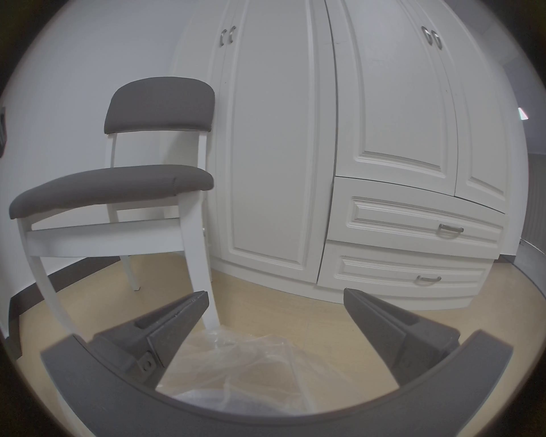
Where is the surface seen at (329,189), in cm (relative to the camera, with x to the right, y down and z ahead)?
(15.6, -8.2, 39.0)

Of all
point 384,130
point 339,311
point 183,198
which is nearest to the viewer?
point 183,198

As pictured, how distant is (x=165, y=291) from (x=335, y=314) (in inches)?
25.75

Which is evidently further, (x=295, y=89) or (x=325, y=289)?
(x=325, y=289)

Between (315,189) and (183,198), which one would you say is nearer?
(183,198)

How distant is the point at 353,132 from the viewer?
1.079ft

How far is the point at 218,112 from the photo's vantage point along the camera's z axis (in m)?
0.434

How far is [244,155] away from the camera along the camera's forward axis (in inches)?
17.80

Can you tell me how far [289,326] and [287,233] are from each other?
0.975 ft

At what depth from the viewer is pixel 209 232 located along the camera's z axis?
583 millimetres

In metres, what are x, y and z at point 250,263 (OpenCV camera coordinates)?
(-0.084, 0.172, 0.551)

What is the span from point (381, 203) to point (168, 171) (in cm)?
44.9

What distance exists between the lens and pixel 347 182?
359mm

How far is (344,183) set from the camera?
362 millimetres

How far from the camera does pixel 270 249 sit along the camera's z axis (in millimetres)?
507

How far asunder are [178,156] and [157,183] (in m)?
0.573

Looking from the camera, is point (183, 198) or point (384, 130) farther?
point (384, 130)

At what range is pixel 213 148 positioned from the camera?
1.564 feet

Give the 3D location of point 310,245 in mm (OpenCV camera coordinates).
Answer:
(117, 83, 452)

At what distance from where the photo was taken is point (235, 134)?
0.442 meters

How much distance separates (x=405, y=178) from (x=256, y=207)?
1.481ft

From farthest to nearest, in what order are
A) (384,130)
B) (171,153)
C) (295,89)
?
(171,153)
(295,89)
(384,130)

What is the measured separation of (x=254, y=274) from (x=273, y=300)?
130mm
